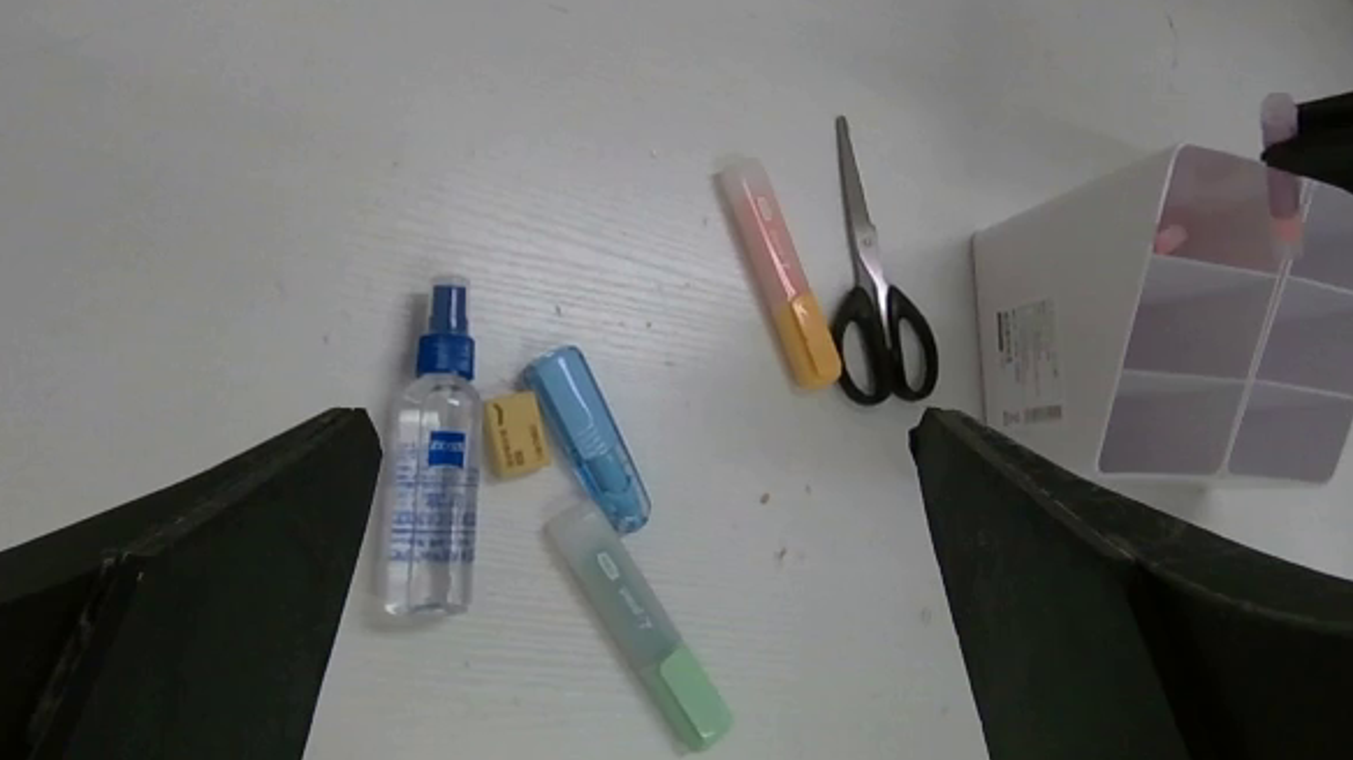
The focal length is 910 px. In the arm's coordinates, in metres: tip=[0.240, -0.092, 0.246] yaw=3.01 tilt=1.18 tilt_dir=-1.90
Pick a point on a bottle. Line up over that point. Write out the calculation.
Bottle: pixel (439, 408)
Where the gripper would land: (429, 500)
Offset right in the image ≈ 0.001 m
Offset up in the image ≈ 0.034 m
Image right, in the arm's axes = (cos(yaw), sin(yaw)) = (cos(3.01), sin(3.01)) = (-0.991, 0.131)
Image up, in the arm's axes = (-sin(yaw), cos(yaw)) = (-0.131, -0.991)
Move = offset right * image right + offset up * image up = 0.001 * (-0.991, 0.131) + 0.034 * (-0.131, -0.991) = (-0.005, -0.034) m
New position = tip + move = (0.240, -0.092) + (-0.005, -0.034) = (0.235, -0.126) m
Length of the move = sqrt((-0.005)^2 + (-0.034)^2) = 0.034 m
Already lined up (within 0.02 m)? 0.034 >= 0.02, so no
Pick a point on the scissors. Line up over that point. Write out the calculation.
Scissors: pixel (876, 309)
Where the gripper would land: (429, 500)
Offset right in the image ≈ 0.225 m
Offset up in the image ≈ 0.102 m
Image right, in the arm's axes = (cos(yaw), sin(yaw)) = (cos(3.01), sin(3.01)) = (-0.991, 0.131)
Image up, in the arm's axes = (-sin(yaw), cos(yaw)) = (-0.131, -0.991)
Move = offset right * image right + offset up * image up = 0.225 * (-0.991, 0.131) + 0.102 * (-0.131, -0.991) = (-0.236, -0.072) m
New position = tip + move = (0.240, -0.092) + (-0.236, -0.072) = (0.004, -0.164) m
Length of the move = sqrt((-0.236)^2 + (-0.072)^2) = 0.247 m
Already lined up (within 0.02 m)? 0.247 >= 0.02, so no
